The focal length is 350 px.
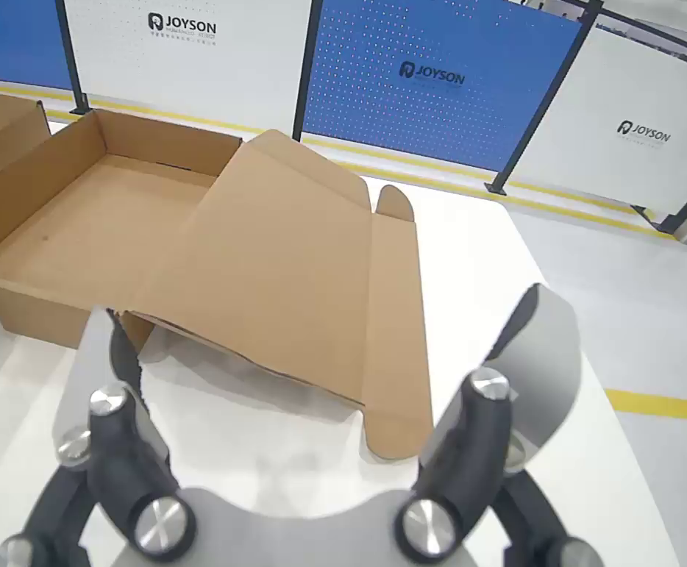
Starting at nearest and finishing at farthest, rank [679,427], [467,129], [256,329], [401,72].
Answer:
[256,329]
[679,427]
[401,72]
[467,129]

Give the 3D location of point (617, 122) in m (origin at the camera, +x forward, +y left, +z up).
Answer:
(2.324, -1.726, 1.013)

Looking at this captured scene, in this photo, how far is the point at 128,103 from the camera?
226.0 centimetres

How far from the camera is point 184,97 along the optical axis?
2.24 meters

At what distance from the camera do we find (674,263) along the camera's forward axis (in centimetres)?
241.3

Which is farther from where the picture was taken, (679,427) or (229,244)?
(679,427)

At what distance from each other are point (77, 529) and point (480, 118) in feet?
8.88

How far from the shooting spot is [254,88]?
2219mm

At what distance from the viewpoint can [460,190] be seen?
246.8 cm

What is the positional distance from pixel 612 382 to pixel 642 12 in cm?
282.2

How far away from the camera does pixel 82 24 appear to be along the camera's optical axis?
1.90 m

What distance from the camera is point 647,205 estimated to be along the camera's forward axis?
273.1cm

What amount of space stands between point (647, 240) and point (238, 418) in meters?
3.19

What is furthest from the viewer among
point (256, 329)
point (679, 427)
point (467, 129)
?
point (467, 129)

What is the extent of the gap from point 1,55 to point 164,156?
2.83 metres

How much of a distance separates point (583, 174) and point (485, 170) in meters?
0.66

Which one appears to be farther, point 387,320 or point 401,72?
point 401,72

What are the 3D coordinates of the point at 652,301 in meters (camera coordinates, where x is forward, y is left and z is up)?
(2.022, -1.686, -0.101)

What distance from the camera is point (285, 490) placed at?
0.25 metres

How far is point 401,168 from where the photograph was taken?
2.49 m

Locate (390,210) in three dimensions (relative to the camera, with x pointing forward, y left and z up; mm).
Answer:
(525, -70, 105)

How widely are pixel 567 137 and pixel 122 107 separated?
2.99 m

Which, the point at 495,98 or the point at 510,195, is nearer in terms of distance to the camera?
the point at 495,98
